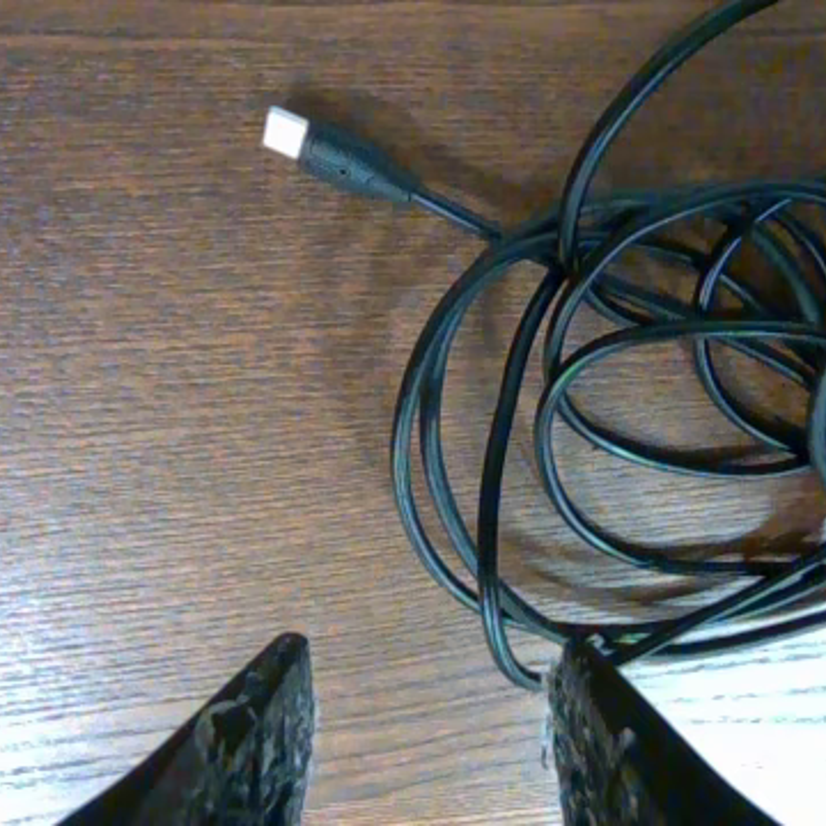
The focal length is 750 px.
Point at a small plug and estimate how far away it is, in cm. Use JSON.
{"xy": [322, 147], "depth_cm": 13.4}
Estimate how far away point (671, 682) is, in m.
0.183
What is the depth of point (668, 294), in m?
0.151
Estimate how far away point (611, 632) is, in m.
0.175
